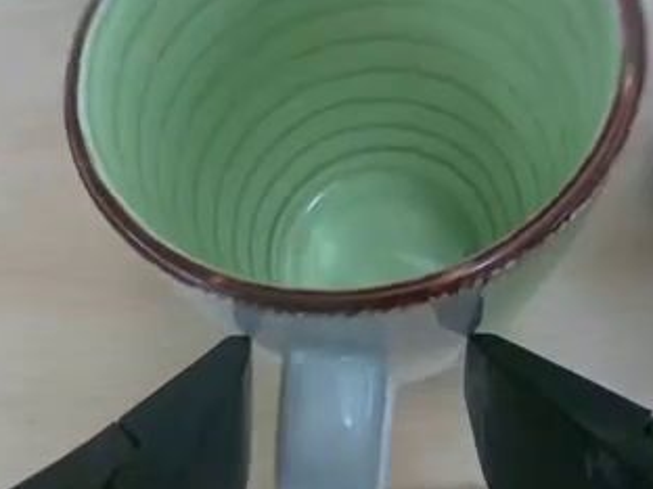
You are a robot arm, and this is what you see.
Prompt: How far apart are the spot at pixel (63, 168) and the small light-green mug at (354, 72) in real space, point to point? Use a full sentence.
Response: The Euclidean distance from the spot at pixel (63, 168) to the small light-green mug at (354, 72) measures 12.6 cm.

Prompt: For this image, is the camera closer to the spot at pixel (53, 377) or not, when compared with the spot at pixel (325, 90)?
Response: No

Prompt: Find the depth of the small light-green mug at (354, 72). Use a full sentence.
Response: The small light-green mug at (354, 72) is at a depth of 14.3 cm.

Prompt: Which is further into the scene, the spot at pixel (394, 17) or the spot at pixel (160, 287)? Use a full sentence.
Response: Of the spot at pixel (394, 17) and the spot at pixel (160, 287), the one farther from the camera is the spot at pixel (160, 287).

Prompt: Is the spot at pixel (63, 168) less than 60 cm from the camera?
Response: Yes

